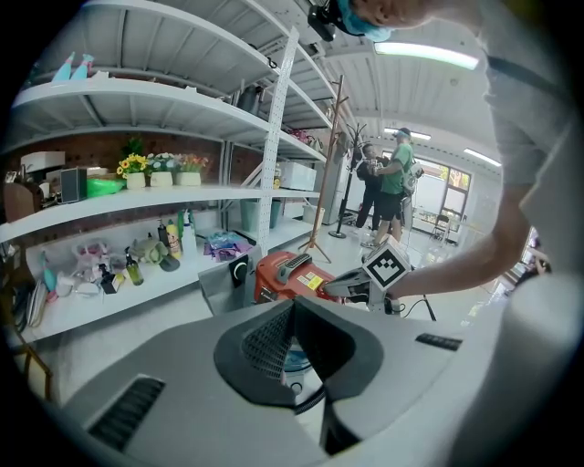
The distance from the camera to pixel column 174, row 256 comes out to 672 mm.
Going straight from pixel column 197, row 214 to pixel column 379, row 147 covers 5882 mm.
The scene depth at pixel column 246, row 160 is 1358 mm.
The range from the camera to pixel column 304, row 277 is 385 mm.
Measured from the camera, pixel column 379, row 147 is 4151 mm away.
In the comparison between pixel column 197, row 214 and pixel column 213, row 295, the closer to the camera is pixel column 213, row 295.
